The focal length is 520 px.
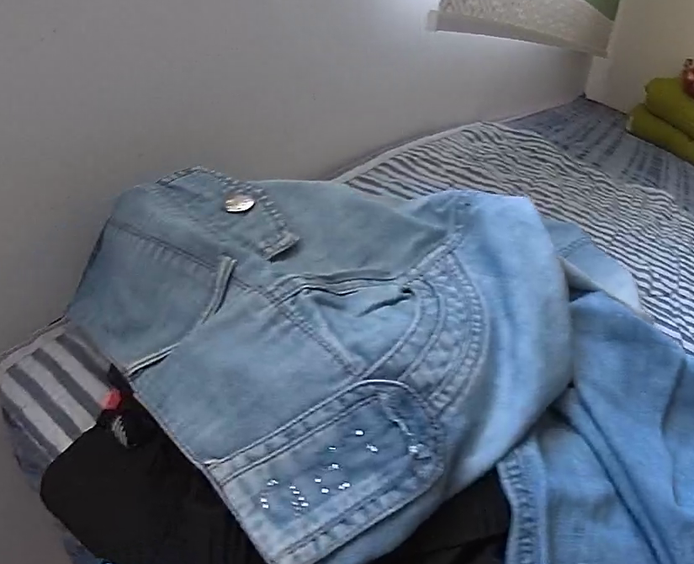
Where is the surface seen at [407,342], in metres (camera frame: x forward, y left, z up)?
(0.254, -0.030, -0.029)

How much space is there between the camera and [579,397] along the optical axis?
11.00 inches

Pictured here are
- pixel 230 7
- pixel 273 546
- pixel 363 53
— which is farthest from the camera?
pixel 363 53

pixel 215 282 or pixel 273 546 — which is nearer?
pixel 273 546

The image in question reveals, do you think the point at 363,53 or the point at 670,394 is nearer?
the point at 670,394

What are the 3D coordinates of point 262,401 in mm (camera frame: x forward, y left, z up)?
(230, 38, -54)

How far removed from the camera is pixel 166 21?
39.0 centimetres

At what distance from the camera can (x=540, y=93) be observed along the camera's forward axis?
4.348 ft

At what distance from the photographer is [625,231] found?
0.665 meters

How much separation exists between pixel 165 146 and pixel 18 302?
185mm

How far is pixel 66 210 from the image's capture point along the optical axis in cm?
37.7

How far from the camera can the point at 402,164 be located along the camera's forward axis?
2.400 ft

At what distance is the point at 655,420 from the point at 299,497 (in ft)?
0.742

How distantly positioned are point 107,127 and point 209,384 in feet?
0.864

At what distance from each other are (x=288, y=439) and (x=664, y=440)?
232 millimetres

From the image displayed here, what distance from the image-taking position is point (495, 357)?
27.0 cm

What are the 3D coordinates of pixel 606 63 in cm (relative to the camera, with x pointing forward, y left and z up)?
(180.2, -101.7, 94.6)

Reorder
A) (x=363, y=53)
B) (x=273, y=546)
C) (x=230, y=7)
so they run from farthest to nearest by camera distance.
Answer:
(x=363, y=53)
(x=230, y=7)
(x=273, y=546)

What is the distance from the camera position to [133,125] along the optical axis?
1.322 feet

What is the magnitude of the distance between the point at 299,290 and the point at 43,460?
0.739 ft

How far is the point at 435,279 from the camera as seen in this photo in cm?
31.4

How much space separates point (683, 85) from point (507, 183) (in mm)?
1110

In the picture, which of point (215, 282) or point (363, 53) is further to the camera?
point (363, 53)
